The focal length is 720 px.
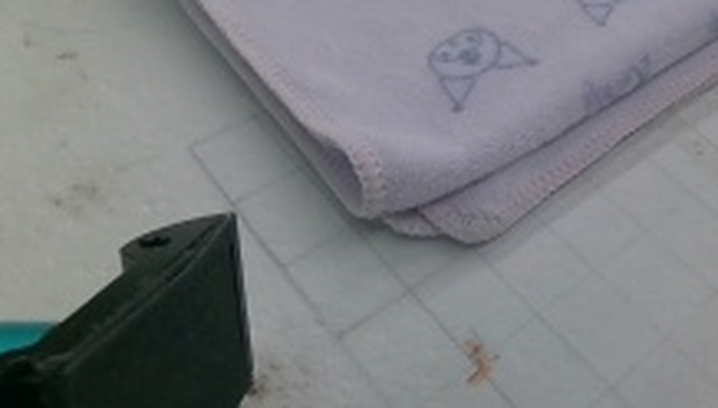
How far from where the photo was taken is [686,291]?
163mm

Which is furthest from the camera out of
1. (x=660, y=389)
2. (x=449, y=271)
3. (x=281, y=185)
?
(x=281, y=185)

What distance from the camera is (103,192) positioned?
193 millimetres

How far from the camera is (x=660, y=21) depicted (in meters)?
0.197

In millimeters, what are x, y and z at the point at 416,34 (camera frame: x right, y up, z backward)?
(17, 48, -204)

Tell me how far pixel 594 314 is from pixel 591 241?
0.021 metres

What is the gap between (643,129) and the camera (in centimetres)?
19.8

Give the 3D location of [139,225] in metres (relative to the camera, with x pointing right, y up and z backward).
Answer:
(-0.052, -0.005, -0.186)

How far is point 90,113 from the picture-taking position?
0.693 ft

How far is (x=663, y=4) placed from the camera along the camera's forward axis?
20.3 cm

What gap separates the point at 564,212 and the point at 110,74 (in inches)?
5.33

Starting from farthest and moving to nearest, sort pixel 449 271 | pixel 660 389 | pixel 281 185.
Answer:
pixel 281 185
pixel 449 271
pixel 660 389

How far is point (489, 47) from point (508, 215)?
0.172 ft

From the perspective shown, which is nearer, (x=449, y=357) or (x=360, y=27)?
(x=449, y=357)

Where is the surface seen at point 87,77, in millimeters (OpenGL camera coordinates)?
(-75, 36, -220)

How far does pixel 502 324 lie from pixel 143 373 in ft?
0.332

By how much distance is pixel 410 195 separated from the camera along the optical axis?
0.167 m

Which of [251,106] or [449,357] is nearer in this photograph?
[449,357]

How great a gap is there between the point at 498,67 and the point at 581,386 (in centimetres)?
8.9

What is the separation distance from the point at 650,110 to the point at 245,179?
113mm

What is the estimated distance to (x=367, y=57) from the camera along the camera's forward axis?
7.84 inches

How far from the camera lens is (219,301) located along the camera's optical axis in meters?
0.094

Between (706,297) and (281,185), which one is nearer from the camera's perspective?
(706,297)
